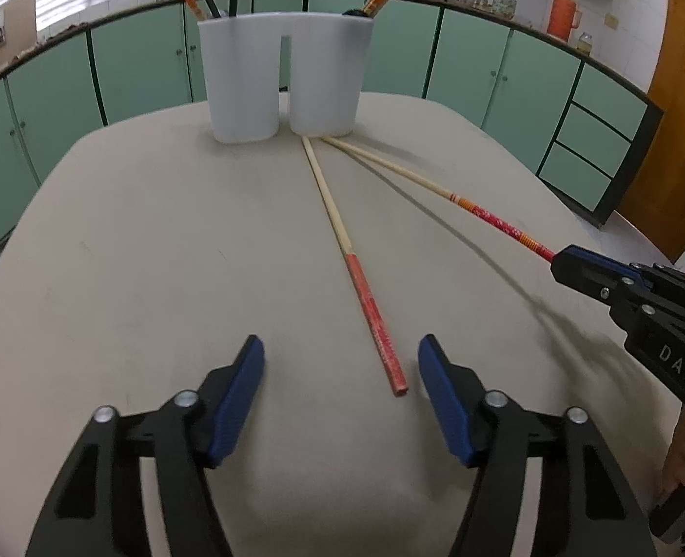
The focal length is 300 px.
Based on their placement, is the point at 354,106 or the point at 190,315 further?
the point at 354,106

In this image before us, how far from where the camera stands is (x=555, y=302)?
0.526 feet

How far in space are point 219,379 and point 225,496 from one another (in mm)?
52

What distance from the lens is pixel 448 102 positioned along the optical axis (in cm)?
132.8

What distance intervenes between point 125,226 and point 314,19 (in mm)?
212

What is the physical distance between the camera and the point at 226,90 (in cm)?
20.4

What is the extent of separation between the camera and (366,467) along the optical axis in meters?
0.10

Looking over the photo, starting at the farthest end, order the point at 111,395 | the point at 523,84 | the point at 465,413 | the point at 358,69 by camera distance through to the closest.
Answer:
1. the point at 523,84
2. the point at 358,69
3. the point at 111,395
4. the point at 465,413

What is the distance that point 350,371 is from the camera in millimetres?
127

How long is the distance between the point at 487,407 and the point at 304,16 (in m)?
0.27

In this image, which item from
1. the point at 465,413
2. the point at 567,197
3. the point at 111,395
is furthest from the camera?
the point at 567,197

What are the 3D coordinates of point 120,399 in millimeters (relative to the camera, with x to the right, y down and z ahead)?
(-102, 57, 102)

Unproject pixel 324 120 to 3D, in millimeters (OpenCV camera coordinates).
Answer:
(-17, -146, 252)

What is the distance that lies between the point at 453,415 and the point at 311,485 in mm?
61

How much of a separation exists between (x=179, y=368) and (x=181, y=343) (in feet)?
0.04

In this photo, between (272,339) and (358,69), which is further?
(358,69)

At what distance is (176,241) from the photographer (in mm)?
165

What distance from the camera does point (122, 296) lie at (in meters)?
0.14

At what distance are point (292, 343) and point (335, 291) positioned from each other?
3.6 cm

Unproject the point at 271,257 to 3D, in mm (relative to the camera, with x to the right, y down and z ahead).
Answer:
(-39, -11, 164)

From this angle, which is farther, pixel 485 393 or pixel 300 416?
pixel 300 416

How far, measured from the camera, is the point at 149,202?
18.8 cm

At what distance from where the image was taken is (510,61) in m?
0.97
